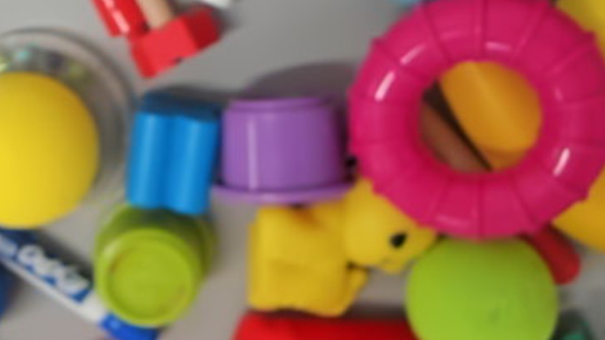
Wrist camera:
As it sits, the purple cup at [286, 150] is 2.1 inches tall.
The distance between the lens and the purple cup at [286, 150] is 13.0 inches.
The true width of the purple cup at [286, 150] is 1.9 inches.
